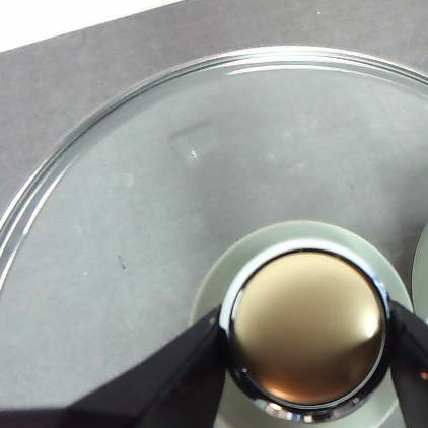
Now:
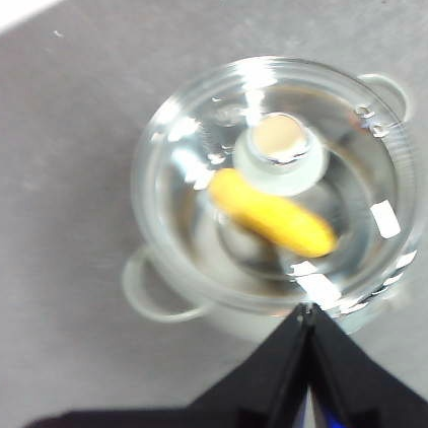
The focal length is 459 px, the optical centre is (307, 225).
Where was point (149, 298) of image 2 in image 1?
hidden
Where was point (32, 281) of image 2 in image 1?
hidden
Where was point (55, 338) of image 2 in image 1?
hidden
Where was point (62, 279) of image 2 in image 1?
hidden
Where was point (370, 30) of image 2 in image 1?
out of view
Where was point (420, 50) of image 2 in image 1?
out of view
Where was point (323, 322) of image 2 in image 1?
on the gripper
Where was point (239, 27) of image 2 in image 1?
out of view
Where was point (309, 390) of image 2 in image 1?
on the gripper
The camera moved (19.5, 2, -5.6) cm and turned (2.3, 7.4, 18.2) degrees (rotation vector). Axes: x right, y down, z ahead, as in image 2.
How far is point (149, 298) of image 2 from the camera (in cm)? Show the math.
Match in image 1: hidden, so can't triangulate
Estimated depth ~ 48.8 cm
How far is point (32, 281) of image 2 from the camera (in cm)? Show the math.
Match in image 1: hidden, so can't triangulate
Estimated depth ~ 49.3 cm
